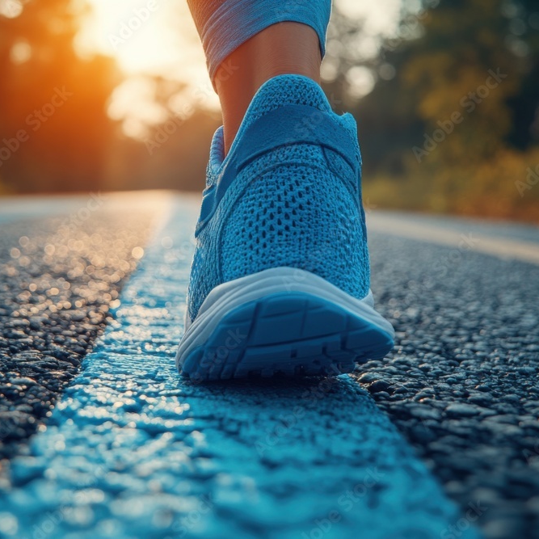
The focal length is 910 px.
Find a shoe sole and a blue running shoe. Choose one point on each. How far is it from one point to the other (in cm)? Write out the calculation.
Shoe sole: at (281, 329), depth ≈ 36.0 cm
Blue running shoe: at (283, 247), depth ≈ 38.6 cm
Difference in the image plane ≈ 3.3 cm
Depth difference = 38.6 − 36.0 = 2.6 cm
Straight-line distance = √(difference in the image plane² + depth difference²) = √(3.3² + 2.6²) = 4.2 cm
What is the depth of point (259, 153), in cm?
40.9
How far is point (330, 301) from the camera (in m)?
0.357
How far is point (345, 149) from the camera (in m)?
0.421
